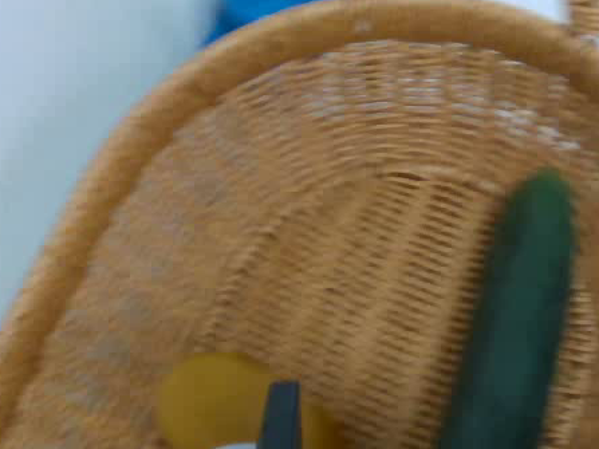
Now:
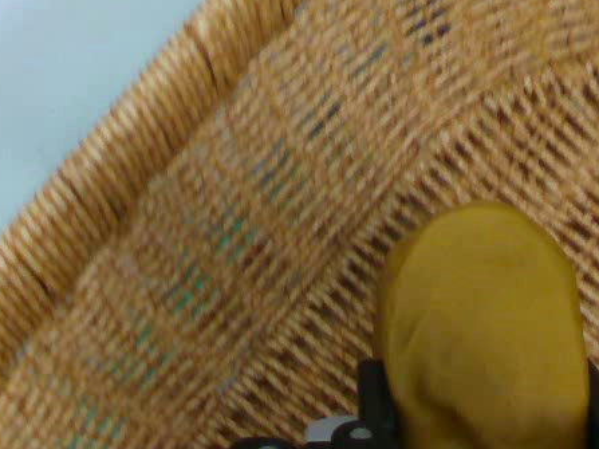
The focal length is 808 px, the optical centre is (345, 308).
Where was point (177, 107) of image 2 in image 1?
[54, 289]
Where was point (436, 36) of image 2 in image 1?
[217, 199]
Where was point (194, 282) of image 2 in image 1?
[98, 390]
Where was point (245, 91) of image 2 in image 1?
[97, 267]
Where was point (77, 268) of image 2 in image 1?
[13, 399]
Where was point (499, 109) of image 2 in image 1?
[268, 232]
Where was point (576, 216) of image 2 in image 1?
[329, 284]
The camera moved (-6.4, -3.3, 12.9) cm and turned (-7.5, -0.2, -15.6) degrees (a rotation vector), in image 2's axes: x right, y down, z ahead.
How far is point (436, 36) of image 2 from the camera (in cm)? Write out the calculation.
Same point in image 1: (217, 199)
Lens distortion: small
Corrected for the turn = (217, 199) rotated by (7.5, 0.2, 15.6) degrees = (266, 59)
Parallax in x = 266 − 436 = -170 px
Pixels from centre = 266 − 345 = -79 px
Depth = (focal length × move right − pixels from centre × move ahead) ÷ parallax = (808 × (-6.4) − (-79) × 12.9) ÷ (-170) = (-5171.2 − (-1019.1)) ÷ (-170) = -4152.1 ÷ (-170) = 24.4 cm
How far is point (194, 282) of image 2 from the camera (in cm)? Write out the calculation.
Same point in image 1: (98, 390)
Lens distortion: small
Corrected for the turn = (98, 390) rotated by (7.5, 0.2, 15.6) degrees = (102, 216)
Parallax in x = 102 − 194 = -92 px
Pixels from centre = 102 − 345 = -243 px
Depth = (focal length × move right − pixels from centre × move ahead) ÷ parallax = (808 × (-6.4) − (-243) × 12.9) ÷ (-92) = (-5171.2 − (-3134.7)) ÷ (-92) = -2036.5 ÷ (-92) = 22.1 cm
